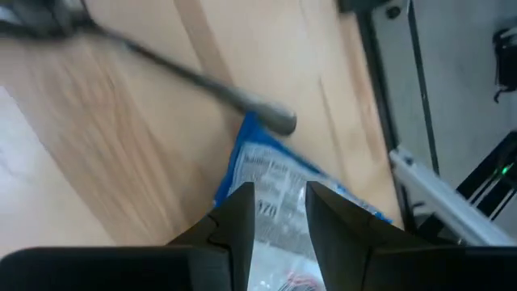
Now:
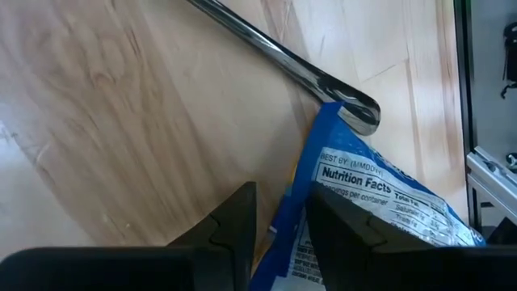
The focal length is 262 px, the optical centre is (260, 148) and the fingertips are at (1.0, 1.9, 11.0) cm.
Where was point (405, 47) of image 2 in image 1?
[317, 69]
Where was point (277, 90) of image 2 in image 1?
[212, 110]
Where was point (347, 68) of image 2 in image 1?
[265, 84]
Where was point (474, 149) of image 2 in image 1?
[398, 151]
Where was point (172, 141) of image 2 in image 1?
[136, 142]
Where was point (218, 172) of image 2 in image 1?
[169, 164]
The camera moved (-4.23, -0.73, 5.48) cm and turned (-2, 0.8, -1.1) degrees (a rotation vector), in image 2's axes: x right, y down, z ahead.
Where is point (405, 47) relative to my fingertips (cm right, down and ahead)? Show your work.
In image 1: (317, 69)
Lens distortion: small
Corrected for the turn = (317, 69) rotated by (2, -0.8, 1.1) degrees = (315, 60)
Parallax in x = 315 - 405 = -90 px
Pixels from centre = 315 - 260 = 55 px
Depth = (focal length * move right - pixels from centre * move ahead) / parallax = (262 * (-4.23) - 55 * 5.48) / (-90) = (-1108.26 - 301.4) / (-90) = -1409.66 / (-90) = 15.7 cm
Right of the camera = (x - centre x) * depth / focal length = (405 - 260) * 15.7 / 262 = 8.7 cm
Down from the camera = (y - centre y) * depth / focal length = (47 - 148) * 15.7 / 262 = -6.1 cm
From the fingertips = (right, down, depth) - fingertips = (8.7, -6.1, 15.7) - (1.0, 1.9, 11.0) = (7.7, -8.0, 4.7) cm
Between the fingers? no
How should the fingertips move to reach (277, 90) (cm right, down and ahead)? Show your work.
In image 1: (212, 110)
Lens distortion: small
Corrected for the turn = (212, 110) rotated by (2, -0.8, 1.1) degrees = (209, 100)
Parallax in x = 209 - 277 = -68 px
Pixels from centre = 209 - 260 = -51 px
Depth = (focal length * move right - pixels from centre * move ahead) / parallax = (262 * (-4.23) - (-51) * 5.48) / (-68) = (-1108.26 - (-279.48)) / (-68) = -828.78 / (-68) = 12.2 cm
Right of the camera = (x - centre x) * depth / focal length = (277 - 260) * 12.2 / 262 = 0.8 cm
Down from the camera = (y - centre y) * depth / focal length = (90 - 148) * 12.2 / 262 = -2.7 cm
From the fingertips = (right, down, depth) - fingertips = (0.8, -2.7, 12.2) - (1.0, 1.9, 11.0) = (-0.2, -4.6, 1.2) cm
Between the fingers? no
